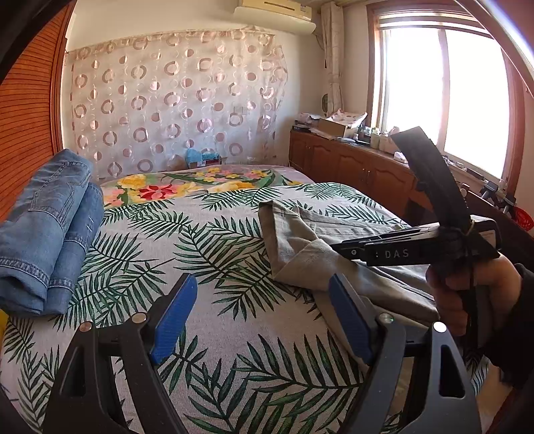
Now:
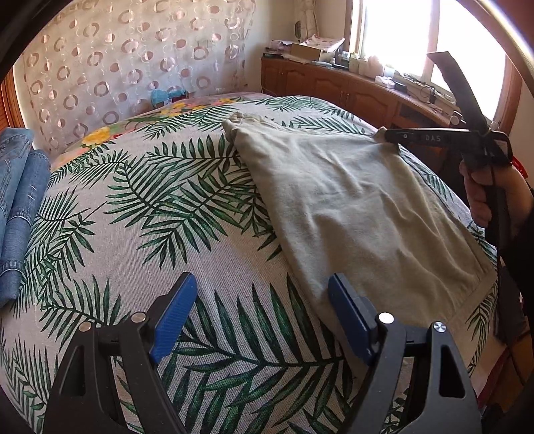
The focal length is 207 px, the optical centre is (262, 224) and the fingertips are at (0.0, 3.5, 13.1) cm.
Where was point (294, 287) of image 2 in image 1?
[332, 338]
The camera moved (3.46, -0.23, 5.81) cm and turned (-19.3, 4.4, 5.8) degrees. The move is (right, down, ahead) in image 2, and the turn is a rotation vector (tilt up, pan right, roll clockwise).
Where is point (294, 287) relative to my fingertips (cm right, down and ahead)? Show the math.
Match in image 1: (332, 338)
Lens distortion: too large to triangulate
Depth ≈ 11.8 cm
Right of the camera = (x - centre x) * depth / focal length = (294 - 262) * 11.8 / 207 = 1.8 cm
Down from the camera = (y - centre y) * depth / focal length = (287 - 224) * 11.8 / 207 = 3.6 cm
From the fingertips = (right, down, depth) - fingertips = (1.8, 3.6, 11.8) - (0.0, 3.5, 13.1) = (1.8, 0.1, -1.3) cm
Is that point where the fingertips would close? yes
